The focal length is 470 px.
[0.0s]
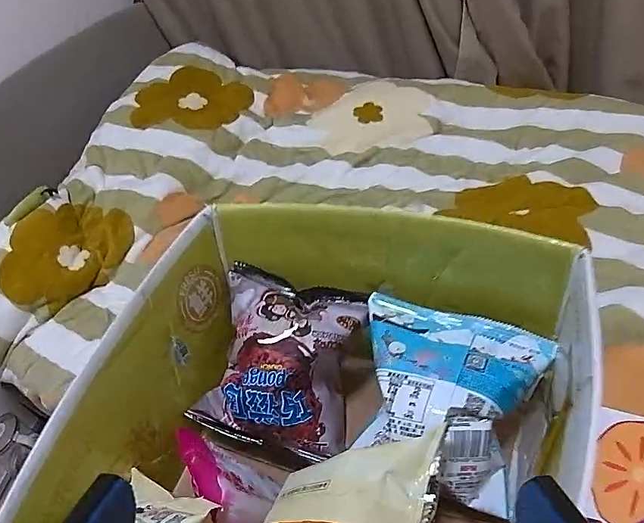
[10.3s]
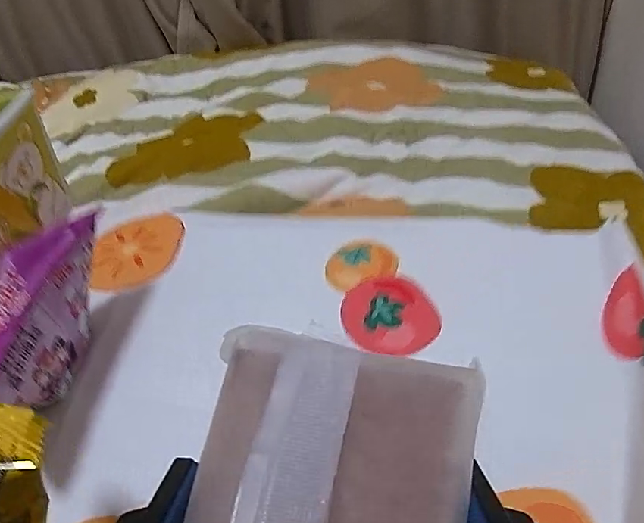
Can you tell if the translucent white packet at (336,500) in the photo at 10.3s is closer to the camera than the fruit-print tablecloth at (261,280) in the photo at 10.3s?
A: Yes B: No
A: Yes

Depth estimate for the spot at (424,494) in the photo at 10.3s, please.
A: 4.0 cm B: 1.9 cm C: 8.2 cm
C: 8.2 cm

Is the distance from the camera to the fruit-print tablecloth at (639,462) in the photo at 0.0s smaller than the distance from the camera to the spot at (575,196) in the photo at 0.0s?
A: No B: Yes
B: Yes

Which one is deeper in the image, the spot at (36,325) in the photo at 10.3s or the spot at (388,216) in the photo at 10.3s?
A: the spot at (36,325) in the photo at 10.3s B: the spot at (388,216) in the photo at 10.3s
B: the spot at (388,216) in the photo at 10.3s

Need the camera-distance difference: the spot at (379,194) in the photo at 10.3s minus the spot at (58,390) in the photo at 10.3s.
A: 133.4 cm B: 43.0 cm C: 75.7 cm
B: 43.0 cm

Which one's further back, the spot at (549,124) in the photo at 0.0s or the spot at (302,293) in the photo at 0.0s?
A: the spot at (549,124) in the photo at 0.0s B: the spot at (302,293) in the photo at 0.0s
A: the spot at (549,124) in the photo at 0.0s

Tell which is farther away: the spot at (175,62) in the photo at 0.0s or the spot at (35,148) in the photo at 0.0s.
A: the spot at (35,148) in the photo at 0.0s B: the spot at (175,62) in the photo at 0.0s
B: the spot at (175,62) in the photo at 0.0s

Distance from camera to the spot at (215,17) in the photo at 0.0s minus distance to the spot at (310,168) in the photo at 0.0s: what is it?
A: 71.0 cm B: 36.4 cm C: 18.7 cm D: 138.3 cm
B: 36.4 cm

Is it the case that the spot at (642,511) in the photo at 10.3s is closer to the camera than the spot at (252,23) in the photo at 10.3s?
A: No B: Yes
B: Yes

